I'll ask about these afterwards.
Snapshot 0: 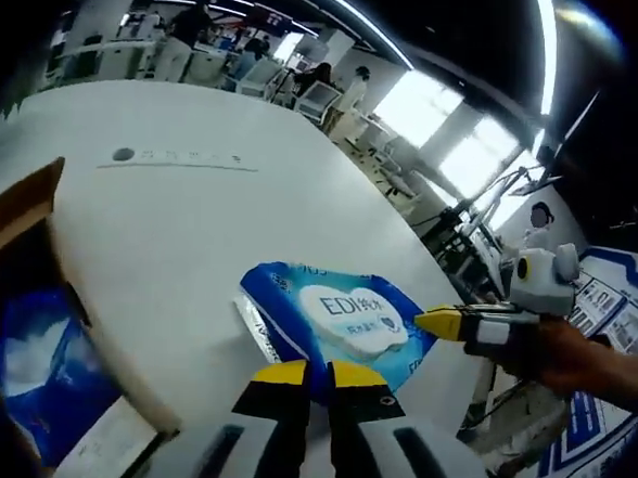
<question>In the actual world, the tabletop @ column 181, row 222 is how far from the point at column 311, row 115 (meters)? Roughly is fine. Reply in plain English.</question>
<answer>Straight-line distance, the tabletop @ column 181, row 222 to the point at column 311, row 115: 2.8 meters.</answer>
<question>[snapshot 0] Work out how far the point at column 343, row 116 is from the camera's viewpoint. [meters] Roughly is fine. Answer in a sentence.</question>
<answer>The point at column 343, row 116 is at a depth of 3.1 meters.</answer>
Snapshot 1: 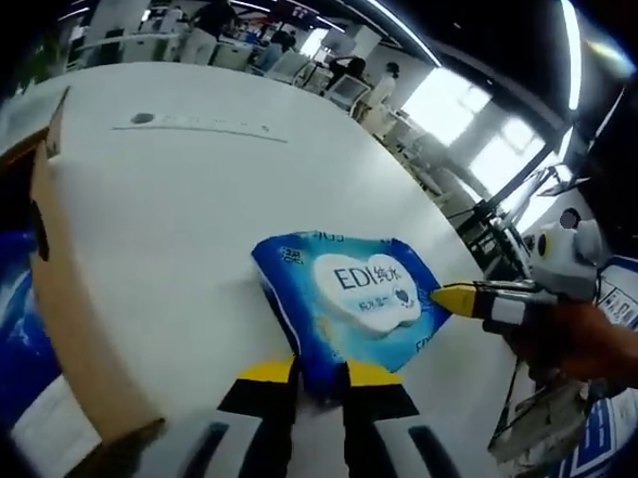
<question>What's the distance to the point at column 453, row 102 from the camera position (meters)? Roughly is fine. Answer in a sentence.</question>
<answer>The camera sees the point at column 453, row 102 at a depth of 3.2 meters.</answer>
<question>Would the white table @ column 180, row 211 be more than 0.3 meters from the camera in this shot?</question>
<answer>No</answer>
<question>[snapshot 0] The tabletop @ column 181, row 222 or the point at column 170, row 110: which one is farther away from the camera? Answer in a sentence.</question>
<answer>Depth comparison of the tabletop @ column 181, row 222 and the point at column 170, row 110: the farther is the point at column 170, row 110.</answer>
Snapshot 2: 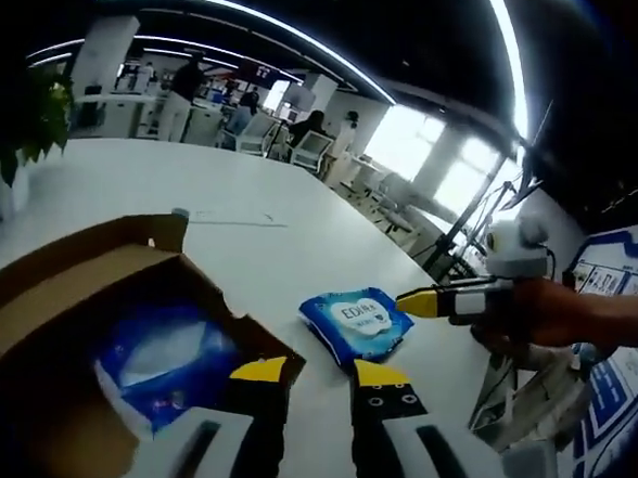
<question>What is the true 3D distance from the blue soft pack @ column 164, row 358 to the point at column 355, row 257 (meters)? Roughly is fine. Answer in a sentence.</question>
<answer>The blue soft pack @ column 164, row 358 and the point at column 355, row 257 are 0.5 meters apart.</answer>
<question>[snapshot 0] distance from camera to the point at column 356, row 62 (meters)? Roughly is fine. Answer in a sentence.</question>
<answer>In camera coordinates, the point at column 356, row 62 has a depth of 4.0 meters.</answer>
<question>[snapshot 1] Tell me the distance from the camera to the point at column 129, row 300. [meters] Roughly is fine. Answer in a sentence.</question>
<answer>The distance from the camera to the point at column 129, row 300 comes out to 0.1 meters.</answer>
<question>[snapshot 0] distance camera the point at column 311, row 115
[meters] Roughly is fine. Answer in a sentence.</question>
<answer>The point at column 311, row 115 lies at roughly 2.6 meters from the camera.</answer>
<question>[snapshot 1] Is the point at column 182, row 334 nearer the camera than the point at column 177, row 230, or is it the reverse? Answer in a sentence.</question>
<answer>Of the point at column 182, row 334 and the point at column 177, row 230, the camera is closer to the point at column 182, row 334.</answer>
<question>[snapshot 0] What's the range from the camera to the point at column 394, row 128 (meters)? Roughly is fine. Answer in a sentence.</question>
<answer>From the lens, the point at column 394, row 128 is about 3.9 meters away.</answer>
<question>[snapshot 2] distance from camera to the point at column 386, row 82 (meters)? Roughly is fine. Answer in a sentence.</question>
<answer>Looking through the camera, the point at column 386, row 82 is about 3.6 meters away.</answer>
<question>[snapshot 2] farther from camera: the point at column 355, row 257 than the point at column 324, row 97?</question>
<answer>No</answer>
